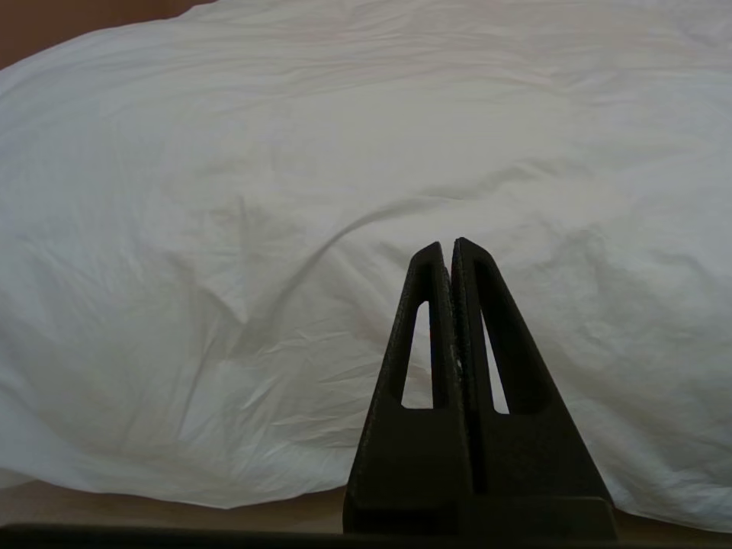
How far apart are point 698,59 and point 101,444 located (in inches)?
34.09

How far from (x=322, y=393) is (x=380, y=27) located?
0.68 meters

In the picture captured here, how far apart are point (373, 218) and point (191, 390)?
239 millimetres

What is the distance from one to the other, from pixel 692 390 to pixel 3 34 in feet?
6.07

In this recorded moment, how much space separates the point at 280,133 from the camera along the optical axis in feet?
1.55

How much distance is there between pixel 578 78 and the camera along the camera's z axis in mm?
542

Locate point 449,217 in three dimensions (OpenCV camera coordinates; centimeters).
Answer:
(7.1, -4.8, 42.1)

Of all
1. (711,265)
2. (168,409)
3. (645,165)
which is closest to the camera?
(711,265)

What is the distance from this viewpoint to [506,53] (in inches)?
26.44

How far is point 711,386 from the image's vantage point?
1.374ft

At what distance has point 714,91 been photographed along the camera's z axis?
19.25 inches

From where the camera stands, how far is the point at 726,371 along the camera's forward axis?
411mm

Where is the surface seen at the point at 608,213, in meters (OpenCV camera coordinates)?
(0.211, -0.054, 0.419)

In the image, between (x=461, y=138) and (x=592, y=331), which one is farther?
(x=461, y=138)

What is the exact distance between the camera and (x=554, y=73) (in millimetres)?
572

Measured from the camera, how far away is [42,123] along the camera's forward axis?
52.9 centimetres

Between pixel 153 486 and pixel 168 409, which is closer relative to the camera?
pixel 168 409

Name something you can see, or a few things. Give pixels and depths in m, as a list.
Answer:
- duvet (297, 229): 0.430 m
